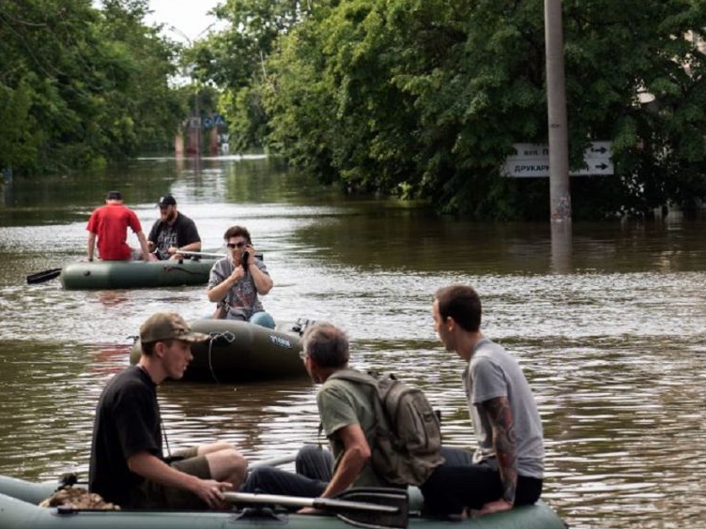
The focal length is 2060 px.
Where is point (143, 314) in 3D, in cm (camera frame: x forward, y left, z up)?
(2450, 249, -60)

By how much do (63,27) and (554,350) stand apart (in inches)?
1235

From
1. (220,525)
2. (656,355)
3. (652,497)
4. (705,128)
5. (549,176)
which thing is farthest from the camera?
(705,128)

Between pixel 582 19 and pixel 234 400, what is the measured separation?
3210 cm

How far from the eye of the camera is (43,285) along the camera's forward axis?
98.5ft

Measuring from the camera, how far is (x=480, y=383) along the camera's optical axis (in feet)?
30.7

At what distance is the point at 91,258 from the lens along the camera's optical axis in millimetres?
28898

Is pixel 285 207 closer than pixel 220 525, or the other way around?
pixel 220 525

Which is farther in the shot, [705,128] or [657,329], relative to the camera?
[705,128]

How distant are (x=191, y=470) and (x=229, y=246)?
830cm

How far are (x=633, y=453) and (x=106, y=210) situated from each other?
1691 centimetres

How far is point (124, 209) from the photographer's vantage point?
28720mm

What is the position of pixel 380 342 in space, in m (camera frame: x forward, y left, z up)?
(20.45, -0.27, -0.78)

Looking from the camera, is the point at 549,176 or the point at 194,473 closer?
the point at 194,473

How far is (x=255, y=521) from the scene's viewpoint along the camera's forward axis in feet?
30.9

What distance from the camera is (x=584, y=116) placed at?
151 ft

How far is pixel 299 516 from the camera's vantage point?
952cm

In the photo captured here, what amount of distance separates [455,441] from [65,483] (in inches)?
174

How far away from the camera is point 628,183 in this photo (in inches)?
1914

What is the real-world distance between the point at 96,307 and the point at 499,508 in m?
16.6

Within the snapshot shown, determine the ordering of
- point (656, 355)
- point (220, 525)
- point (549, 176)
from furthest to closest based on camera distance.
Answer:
1. point (549, 176)
2. point (656, 355)
3. point (220, 525)

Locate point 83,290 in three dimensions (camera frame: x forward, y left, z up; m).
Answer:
(28.46, 3.73, -0.36)

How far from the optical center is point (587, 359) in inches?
730
